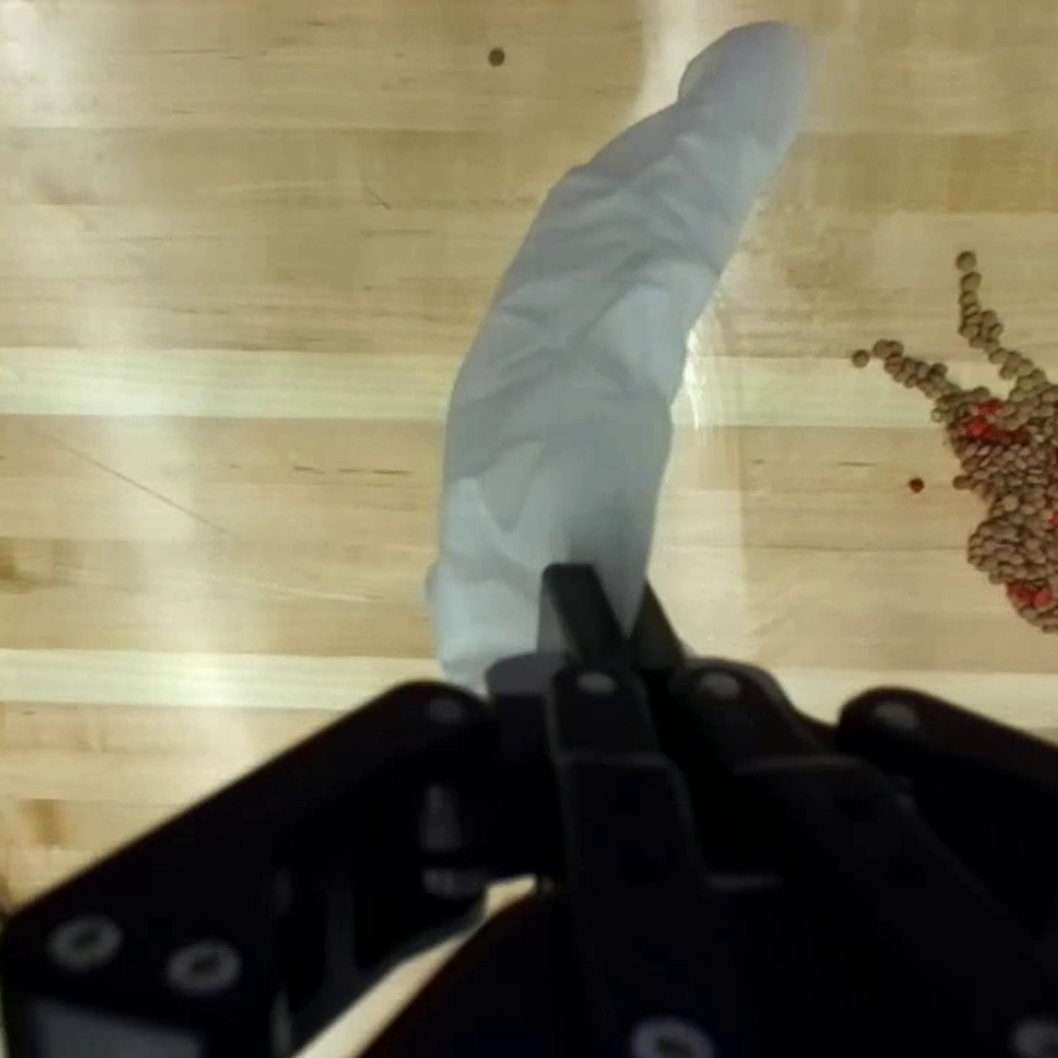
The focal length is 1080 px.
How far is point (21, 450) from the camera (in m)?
0.423
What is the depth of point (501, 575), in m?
0.170
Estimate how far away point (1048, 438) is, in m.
0.404
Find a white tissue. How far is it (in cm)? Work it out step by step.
Location: (566, 384)
Opposite edges: (489, 309), (683, 374)
Apparent span = √((683 − 489)² + (374 − 309)²) = 205 px
True span ≈ 3.4 cm
Distance from the camera = focal length × true span / apparent span = 1080 × 3.4 / 205 = 17.9 cm
